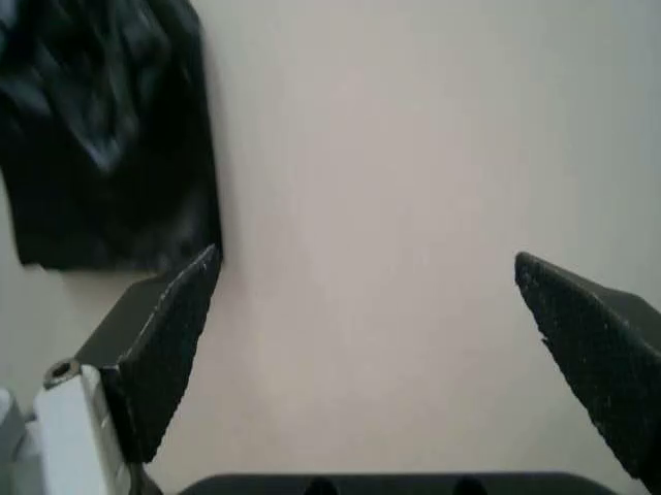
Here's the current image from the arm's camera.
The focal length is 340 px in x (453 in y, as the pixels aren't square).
Depth estimate for the surface at [366, 348], please. Measure in cm. Just the number.
54.2
whats closer to the camera the surface at [218, 55] or the surface at [32, 334]
surface at [218, 55]
Distance between the surface at [32, 334] and the surface at [506, 365] please
Measure in cm. Just the number.
81.4
Range to the surface at [506, 365] (cm)? Just the number.
52.6
Is the surface at [589, 166] farther from the camera than the surface at [264, 404], or is it the other way around?
surface at [264, 404]
depth from camera for the surface at [380, 262]
Measure in cm. Just the number.
50.8
